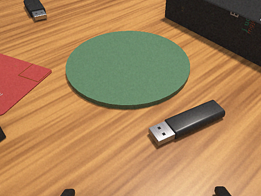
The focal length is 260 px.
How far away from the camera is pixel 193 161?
5.77 inches

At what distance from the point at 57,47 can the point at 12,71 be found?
0.147ft

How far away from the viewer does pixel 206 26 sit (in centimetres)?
23.5

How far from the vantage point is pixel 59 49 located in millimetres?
233

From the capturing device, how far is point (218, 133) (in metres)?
0.161

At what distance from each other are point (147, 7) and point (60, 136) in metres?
0.191

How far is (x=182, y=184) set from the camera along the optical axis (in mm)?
137

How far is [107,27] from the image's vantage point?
0.260 m

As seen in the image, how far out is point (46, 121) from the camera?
0.564 feet

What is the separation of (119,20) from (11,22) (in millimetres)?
107

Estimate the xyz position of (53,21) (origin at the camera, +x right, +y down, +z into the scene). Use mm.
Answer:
(-78, -77, 270)

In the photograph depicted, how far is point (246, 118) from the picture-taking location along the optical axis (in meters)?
0.169

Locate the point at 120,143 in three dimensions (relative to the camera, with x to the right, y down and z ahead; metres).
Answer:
(-0.006, 0.027, 0.157)

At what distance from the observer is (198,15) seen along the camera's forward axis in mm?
237

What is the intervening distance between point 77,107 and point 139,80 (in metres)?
0.049

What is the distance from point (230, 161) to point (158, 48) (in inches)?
4.59

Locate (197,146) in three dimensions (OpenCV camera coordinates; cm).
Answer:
(4.0, 2.9, 15.4)

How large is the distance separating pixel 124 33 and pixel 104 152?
0.130 meters
